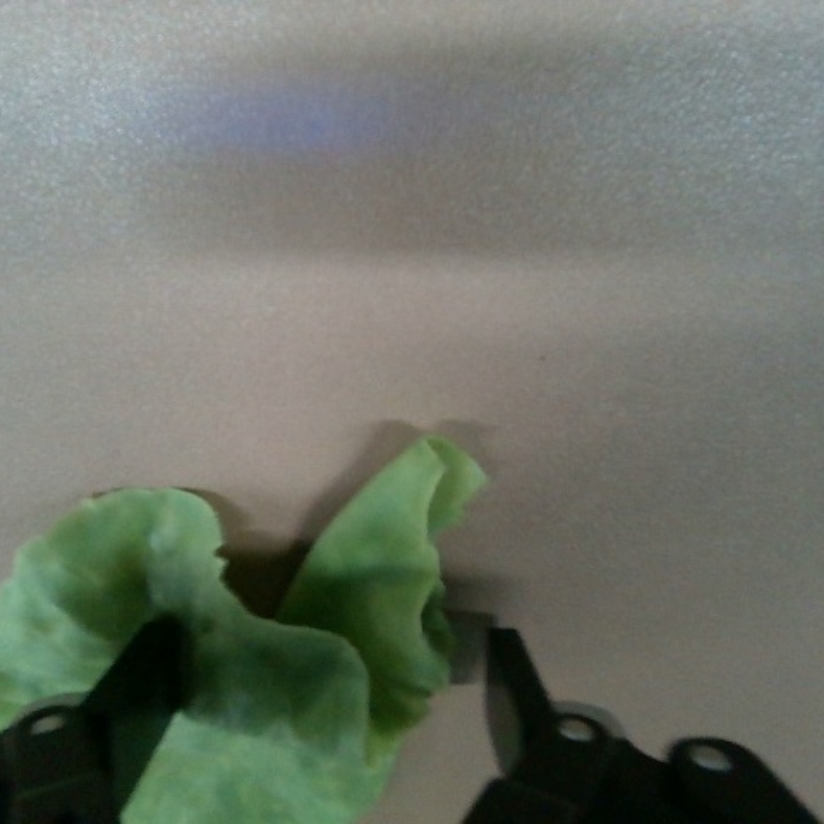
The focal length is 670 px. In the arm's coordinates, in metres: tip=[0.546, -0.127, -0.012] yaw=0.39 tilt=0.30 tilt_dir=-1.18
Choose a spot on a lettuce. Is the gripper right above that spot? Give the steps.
Lettuce: pixel (246, 685)
Going straight down, the gripper lands at: (330, 670)
Gap right in the image ≈ -0.015 m
Gap up in the image ≈ 0.021 m (measured parallel to the ground, though from here the point appears below the landing spot)
Image right, in the arm's axes = (cos(yaw), sin(yaw)) = (cos(0.39), sin(0.39)) = (0.925, 0.380)
Image up, in the arm's axes = (-sin(yaw), cos(yaw)) = (-0.380, 0.925)
Move = gap right · image right + gap up · image up = -0.015 · (0.925, 0.380) + 0.021 · (-0.380, 0.925) = (-0.022, 0.014) m
Goal = tip + move = (0.546, -0.127) + (-0.022, 0.014) = (0.524, -0.113) m
Length of the move = √((-0.022)² + 0.014²) = 0.026 m
Lined up (within 0.02 m)? 0.026 ≥ 0.02, so no
